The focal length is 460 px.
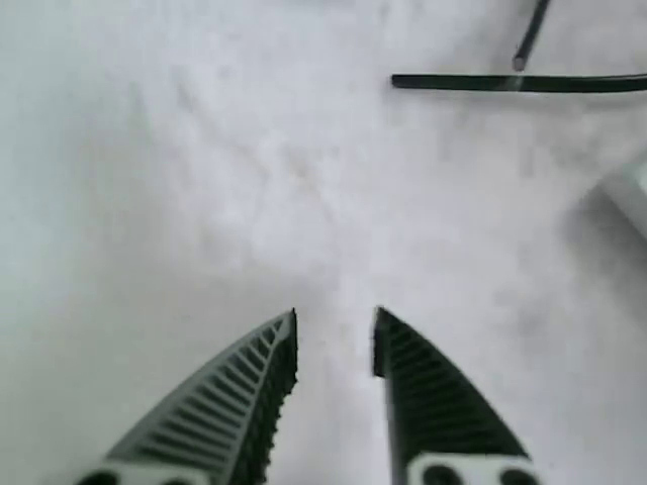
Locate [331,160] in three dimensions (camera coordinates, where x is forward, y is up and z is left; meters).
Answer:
(0.155, 0.028, -0.002)

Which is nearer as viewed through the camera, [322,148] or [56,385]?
[322,148]

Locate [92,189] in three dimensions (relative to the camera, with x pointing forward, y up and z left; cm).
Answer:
(17.5, 2.0, 8.8)

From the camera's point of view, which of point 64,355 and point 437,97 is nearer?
point 437,97

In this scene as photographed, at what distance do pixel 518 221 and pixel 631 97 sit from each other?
0.159ft

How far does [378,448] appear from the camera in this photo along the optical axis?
0.498ft

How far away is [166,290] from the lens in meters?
0.168

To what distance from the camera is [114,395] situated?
17.2 centimetres

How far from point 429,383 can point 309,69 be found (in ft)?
0.363

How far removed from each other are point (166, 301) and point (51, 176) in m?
0.069

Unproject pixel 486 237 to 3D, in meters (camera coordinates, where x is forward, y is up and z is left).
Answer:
(0.144, 0.002, -0.051)

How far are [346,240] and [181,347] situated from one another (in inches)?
2.83

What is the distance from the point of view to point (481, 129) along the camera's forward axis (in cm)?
14.5

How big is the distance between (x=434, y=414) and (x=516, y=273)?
6.9 cm

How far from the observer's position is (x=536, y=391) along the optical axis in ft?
0.464

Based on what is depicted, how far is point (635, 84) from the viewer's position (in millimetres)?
133

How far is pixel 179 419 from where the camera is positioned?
87mm

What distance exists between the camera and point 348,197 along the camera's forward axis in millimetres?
154

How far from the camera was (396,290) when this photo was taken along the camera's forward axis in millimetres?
150

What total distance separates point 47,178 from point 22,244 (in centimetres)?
2.8

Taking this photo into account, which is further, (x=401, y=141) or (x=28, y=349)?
(x=28, y=349)
